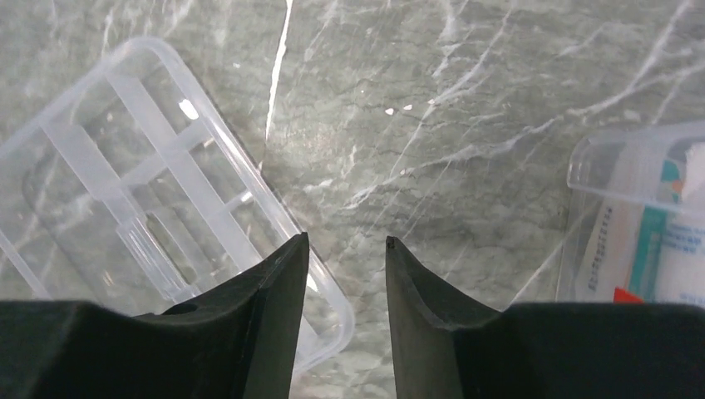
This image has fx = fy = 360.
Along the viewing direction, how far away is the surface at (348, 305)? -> Maybe 22.4 cm.
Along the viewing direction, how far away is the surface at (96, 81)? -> Maybe 22.2 cm.
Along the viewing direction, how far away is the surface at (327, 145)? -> Maybe 21.3 cm.
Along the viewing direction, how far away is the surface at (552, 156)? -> Maybe 20.2 cm.
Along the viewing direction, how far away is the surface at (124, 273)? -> Maybe 23.6 cm.
